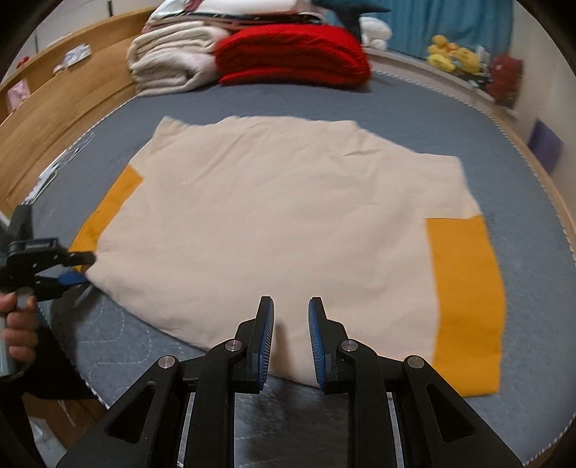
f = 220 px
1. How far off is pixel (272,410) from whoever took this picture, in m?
The depth is 0.15 m.
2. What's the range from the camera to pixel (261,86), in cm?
Around 68 cm.
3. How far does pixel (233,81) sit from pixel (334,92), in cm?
About 40 cm, straight-line.
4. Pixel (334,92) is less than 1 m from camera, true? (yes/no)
Yes.
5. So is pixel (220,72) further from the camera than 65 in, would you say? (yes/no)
No.
